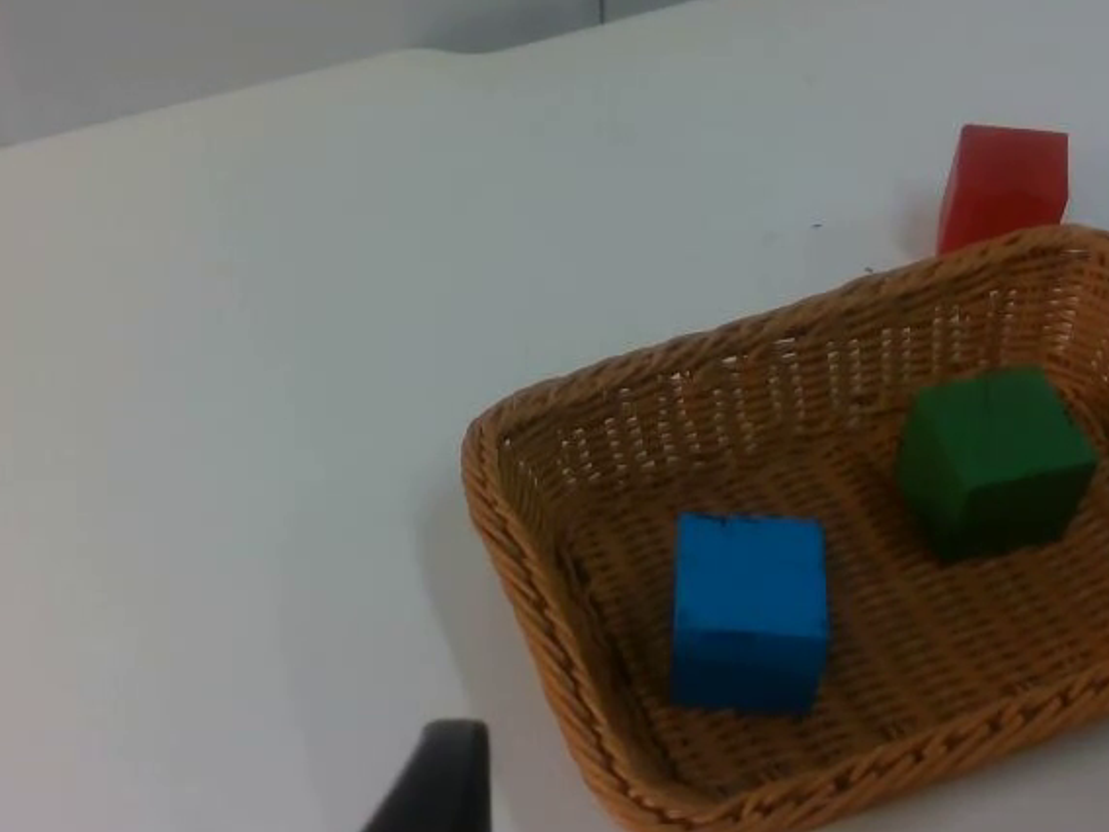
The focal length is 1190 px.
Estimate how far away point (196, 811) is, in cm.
42.3
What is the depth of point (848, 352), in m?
0.487
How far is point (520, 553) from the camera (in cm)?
41.3
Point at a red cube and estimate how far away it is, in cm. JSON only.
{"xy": [1004, 184], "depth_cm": 54.4}
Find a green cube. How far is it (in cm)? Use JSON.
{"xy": [994, 461], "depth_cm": 42.6}
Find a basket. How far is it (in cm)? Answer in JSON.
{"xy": [533, 565], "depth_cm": 40.8}
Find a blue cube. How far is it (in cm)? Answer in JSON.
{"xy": [750, 610], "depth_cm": 39.2}
